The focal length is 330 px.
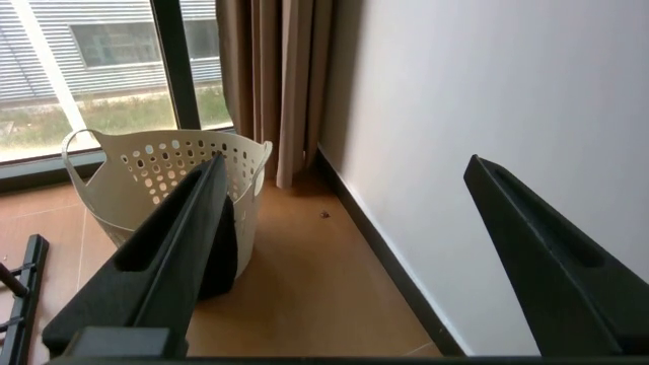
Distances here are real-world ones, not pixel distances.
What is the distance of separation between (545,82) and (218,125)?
1107 millimetres

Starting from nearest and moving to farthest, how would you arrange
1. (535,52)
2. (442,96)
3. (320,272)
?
(535,52), (442,96), (320,272)

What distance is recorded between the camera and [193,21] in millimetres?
1018

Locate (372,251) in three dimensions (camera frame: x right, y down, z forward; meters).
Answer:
(0.156, 0.210, 1.020)

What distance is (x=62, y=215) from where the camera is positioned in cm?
100.6

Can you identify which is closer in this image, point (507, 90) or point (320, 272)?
point (507, 90)

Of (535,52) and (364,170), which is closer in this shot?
(535,52)

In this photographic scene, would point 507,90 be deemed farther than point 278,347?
No

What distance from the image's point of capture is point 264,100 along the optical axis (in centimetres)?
101.3

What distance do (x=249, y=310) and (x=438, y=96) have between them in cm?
69.7

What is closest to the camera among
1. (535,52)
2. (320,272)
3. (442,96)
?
(535,52)

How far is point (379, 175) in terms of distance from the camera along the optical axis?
36.96 inches

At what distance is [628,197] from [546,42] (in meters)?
0.24

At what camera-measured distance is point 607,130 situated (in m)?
0.43

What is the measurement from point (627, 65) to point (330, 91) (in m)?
0.79

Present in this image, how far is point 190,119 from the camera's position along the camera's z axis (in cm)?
116.0

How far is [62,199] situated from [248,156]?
26.48 inches

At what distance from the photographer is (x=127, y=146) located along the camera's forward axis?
0.86 m

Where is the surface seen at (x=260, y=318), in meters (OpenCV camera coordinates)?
(-0.162, 0.349, 0.847)

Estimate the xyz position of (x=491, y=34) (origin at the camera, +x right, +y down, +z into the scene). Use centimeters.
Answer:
(28.4, -25.2, 54.4)

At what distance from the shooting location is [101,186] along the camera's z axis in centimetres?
78.4

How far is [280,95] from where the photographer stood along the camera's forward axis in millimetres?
1019

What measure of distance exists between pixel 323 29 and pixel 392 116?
0.34m
